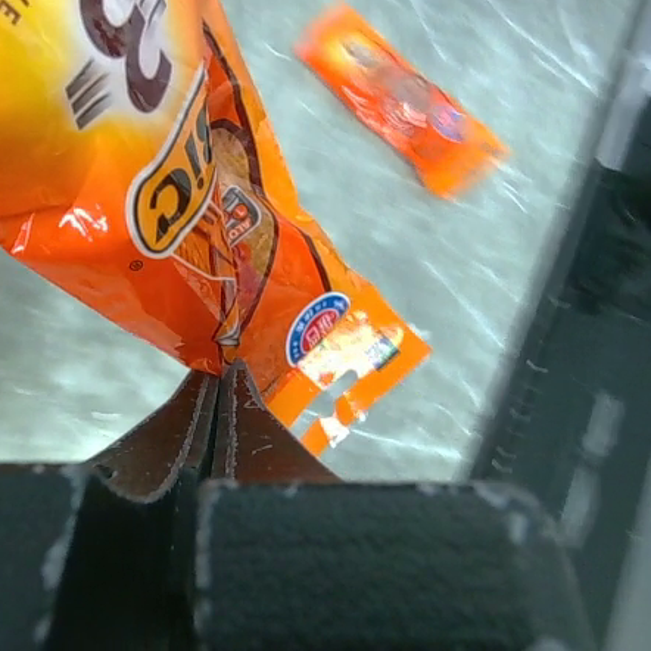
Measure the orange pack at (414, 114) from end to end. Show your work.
True size ~ 19.5 cm
Edge pixels: (319, 19), (476, 177)
Size in the image = sqrt((476 - 319)**2 + (177 - 19)**2) = 223 px
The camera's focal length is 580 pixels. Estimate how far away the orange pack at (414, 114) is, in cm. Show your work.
Depth = focal length * true size / size in the image = 580 * 19.5 / 223 = 50.7 cm
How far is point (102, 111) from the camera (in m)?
0.083
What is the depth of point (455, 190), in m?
0.481
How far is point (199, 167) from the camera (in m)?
0.102
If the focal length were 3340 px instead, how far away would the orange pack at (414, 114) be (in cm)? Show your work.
Depth = focal length * true size / size in the image = 3340 * 19.5 / 223 = 292.1 cm
